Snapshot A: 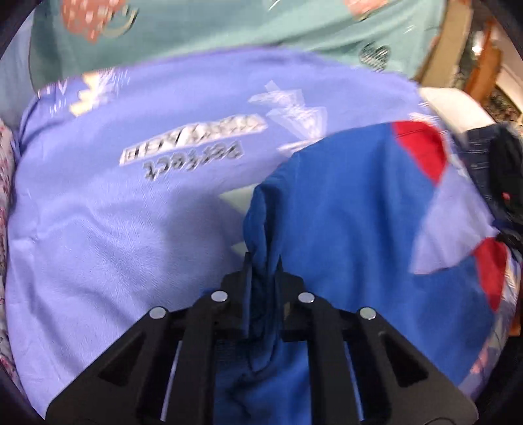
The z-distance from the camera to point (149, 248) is 159mm.
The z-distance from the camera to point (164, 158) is 187mm.
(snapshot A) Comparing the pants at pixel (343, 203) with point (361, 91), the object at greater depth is point (361, 91).
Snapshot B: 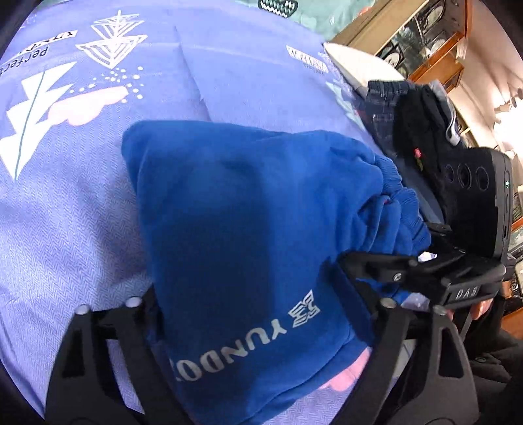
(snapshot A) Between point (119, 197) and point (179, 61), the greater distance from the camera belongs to point (179, 61).
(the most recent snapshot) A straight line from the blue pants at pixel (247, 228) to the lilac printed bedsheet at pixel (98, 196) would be 112mm long.
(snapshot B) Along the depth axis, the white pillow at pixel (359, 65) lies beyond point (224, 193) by 388mm.
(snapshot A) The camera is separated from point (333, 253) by 169mm.
